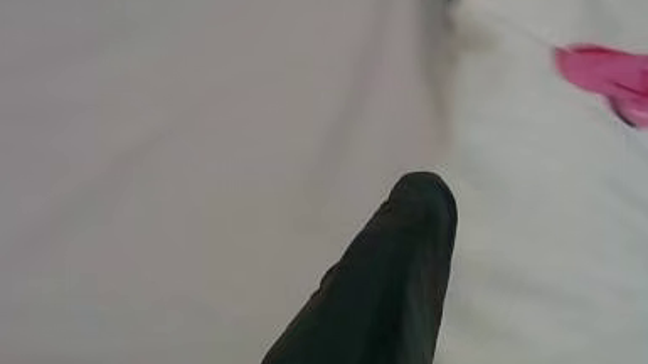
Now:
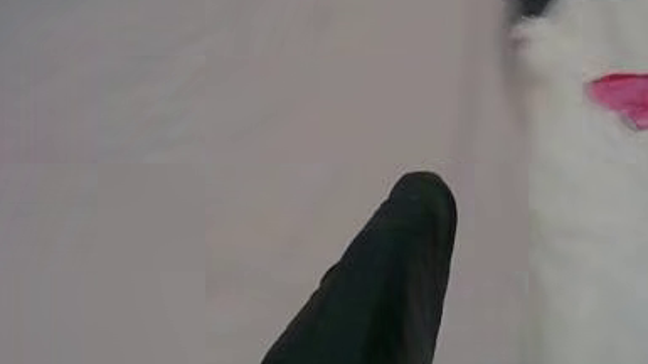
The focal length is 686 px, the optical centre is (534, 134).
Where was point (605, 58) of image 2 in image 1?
[583, 25]
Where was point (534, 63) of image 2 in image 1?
[476, 18]
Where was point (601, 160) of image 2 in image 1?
[573, 165]
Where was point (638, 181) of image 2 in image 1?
[636, 204]
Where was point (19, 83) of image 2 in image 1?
out of view
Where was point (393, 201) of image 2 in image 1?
on the gripper
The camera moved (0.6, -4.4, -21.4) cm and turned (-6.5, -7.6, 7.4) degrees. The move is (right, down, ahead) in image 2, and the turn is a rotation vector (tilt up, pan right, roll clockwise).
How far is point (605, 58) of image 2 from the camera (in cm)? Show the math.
Match in image 1: (583, 25)
Lens distortion: small
Corrected for the turn = (583, 25) rotated by (6.5, 7.6, -7.4) degrees = (658, -71)
Shift in y = -71 - 58 = -129 px
Pixels from centre = -71 - 134 = -205 px
Depth = (focal length * move down - pixels from centre * move ahead) / shift = (686 * (-4.4) - (-205) * (-21.4)) / (-129) = (-3018.4 - 4387) / (-129) = -7405.4 / (-129) = 57.4 cm
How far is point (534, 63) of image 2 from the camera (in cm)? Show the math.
Match in image 1: (476, 18)
Lens distortion: small
Corrected for the turn = (476, 18) rotated by (6.5, 7.6, -7.4) degrees = (547, -60)
Shift in y = -60 - 63 = -123 px
Pixels from centre = -60 - 134 = -194 px
Depth = (focal length * move down - pixels from centre * move ahead) / shift = (686 * (-4.4) - (-194) * (-21.4)) / (-123) = (-3018.4 - 4151.6) / (-123) = -7170 / (-123) = 58.3 cm
